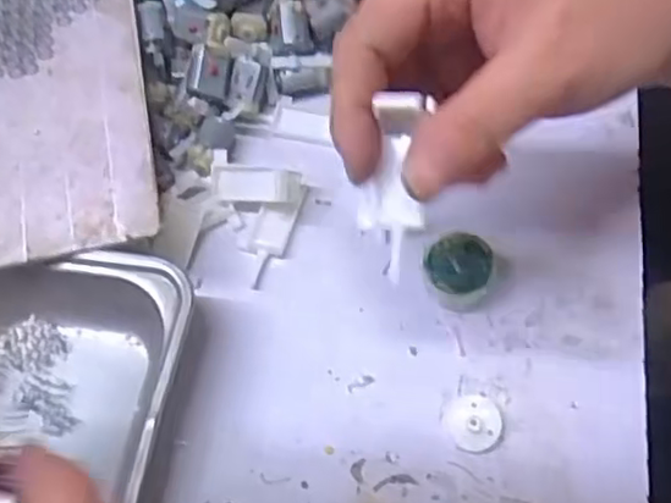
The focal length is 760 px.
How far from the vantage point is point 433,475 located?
313mm

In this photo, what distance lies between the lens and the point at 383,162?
0.241m

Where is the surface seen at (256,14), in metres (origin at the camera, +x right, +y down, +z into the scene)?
(-0.041, -0.123, 0.398)

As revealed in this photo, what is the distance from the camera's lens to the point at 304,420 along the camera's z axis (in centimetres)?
32.7

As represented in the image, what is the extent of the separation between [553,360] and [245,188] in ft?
0.535

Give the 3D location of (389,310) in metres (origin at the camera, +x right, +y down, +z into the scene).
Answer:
(0.025, 0.027, 0.349)

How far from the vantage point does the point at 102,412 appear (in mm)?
333

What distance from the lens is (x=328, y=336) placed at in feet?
1.125

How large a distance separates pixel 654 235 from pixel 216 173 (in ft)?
2.399

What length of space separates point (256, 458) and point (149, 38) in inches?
8.54

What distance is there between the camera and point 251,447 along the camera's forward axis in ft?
1.060

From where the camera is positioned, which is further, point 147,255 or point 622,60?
point 147,255

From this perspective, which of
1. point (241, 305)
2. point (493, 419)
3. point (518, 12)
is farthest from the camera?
point (241, 305)

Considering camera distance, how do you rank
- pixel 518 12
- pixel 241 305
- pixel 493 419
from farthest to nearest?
pixel 241 305, pixel 493 419, pixel 518 12

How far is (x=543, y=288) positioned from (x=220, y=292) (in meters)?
0.150

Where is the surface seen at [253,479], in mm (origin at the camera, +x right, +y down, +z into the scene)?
(-34, 94, 316)

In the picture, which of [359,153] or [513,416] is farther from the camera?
[513,416]

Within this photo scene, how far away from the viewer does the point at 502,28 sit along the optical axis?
0.744ft

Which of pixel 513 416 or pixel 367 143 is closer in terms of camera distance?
pixel 367 143

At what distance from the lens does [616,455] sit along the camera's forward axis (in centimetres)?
31.1

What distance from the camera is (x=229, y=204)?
1.220 feet

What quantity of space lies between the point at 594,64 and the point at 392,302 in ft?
0.518

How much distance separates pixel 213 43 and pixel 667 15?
0.740 feet
